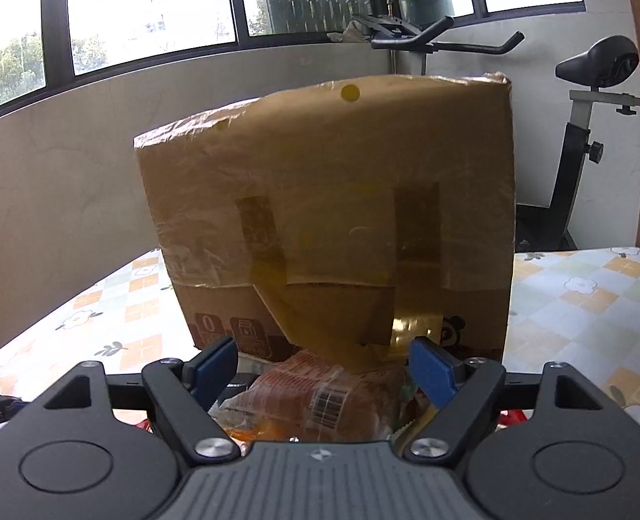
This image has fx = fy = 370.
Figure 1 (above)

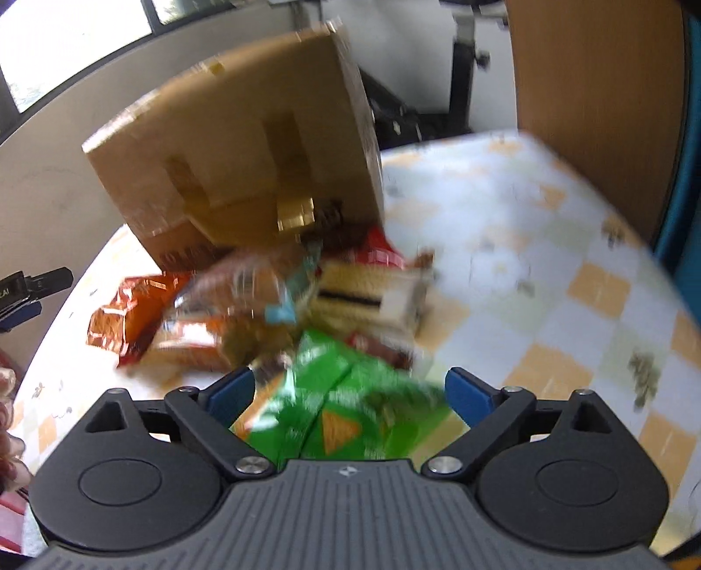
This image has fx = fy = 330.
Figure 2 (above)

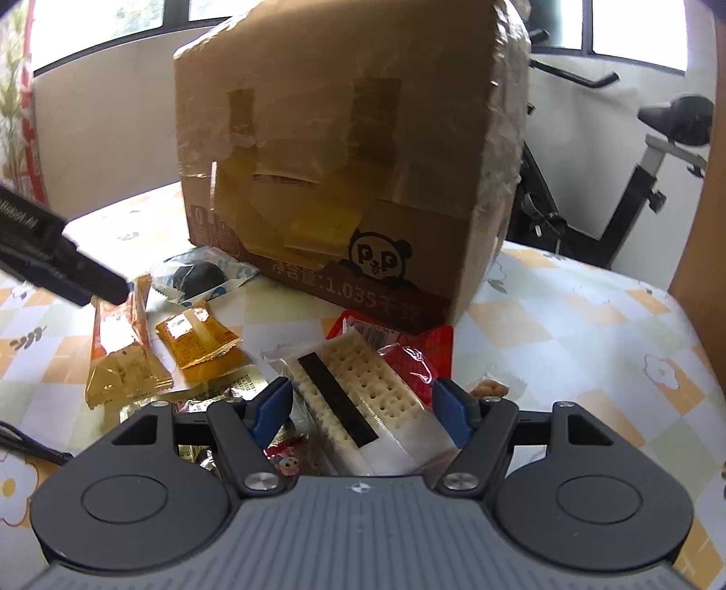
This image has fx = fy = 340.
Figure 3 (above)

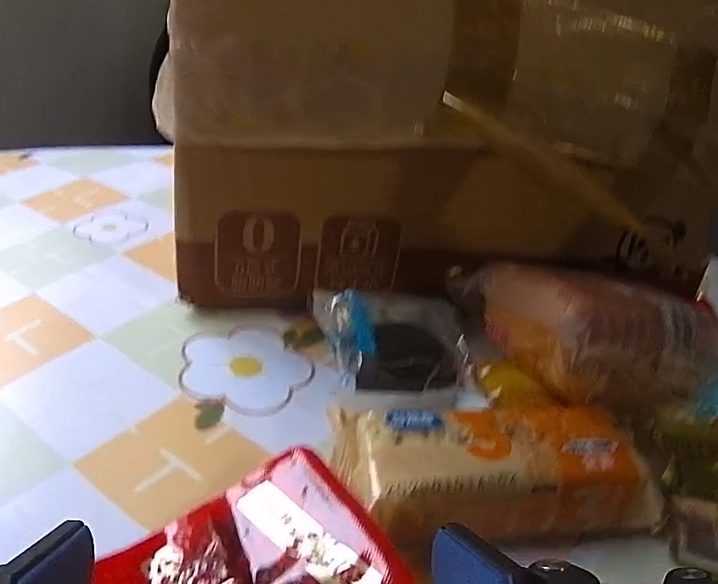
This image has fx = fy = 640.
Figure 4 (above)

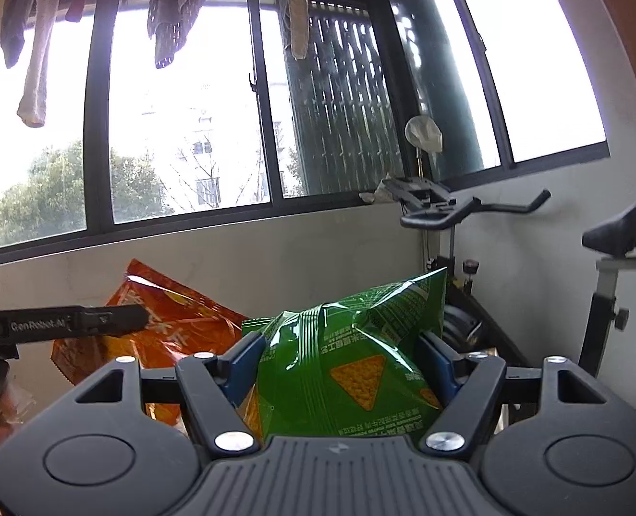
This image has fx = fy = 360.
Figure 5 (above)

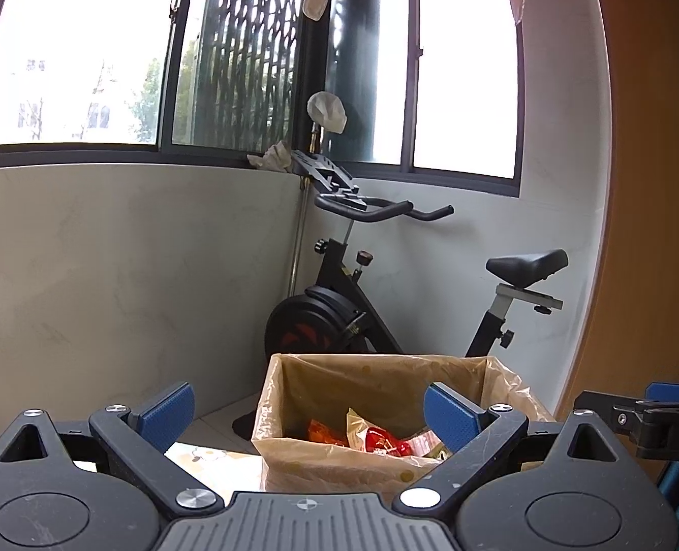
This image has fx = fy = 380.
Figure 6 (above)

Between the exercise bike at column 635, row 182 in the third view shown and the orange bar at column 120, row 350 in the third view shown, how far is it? 93.4 centimeters
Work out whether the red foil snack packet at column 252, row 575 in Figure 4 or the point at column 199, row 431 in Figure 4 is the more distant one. The point at column 199, row 431 in Figure 4 is further.
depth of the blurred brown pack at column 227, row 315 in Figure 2 Roughly 26.8 centimeters.
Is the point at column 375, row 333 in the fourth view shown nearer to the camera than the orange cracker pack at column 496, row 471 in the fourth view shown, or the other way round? Looks like the orange cracker pack at column 496, row 471 in the fourth view shown.
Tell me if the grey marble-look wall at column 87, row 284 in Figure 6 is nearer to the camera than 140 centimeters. yes
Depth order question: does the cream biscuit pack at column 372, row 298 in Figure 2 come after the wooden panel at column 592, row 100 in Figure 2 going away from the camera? no
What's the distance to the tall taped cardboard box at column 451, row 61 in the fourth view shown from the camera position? Looks like 24.2 centimeters.
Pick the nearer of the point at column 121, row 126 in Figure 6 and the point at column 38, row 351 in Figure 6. The point at column 38, row 351 in Figure 6 is in front.
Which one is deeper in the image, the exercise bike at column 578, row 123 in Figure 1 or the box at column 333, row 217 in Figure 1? The exercise bike is the farther one.
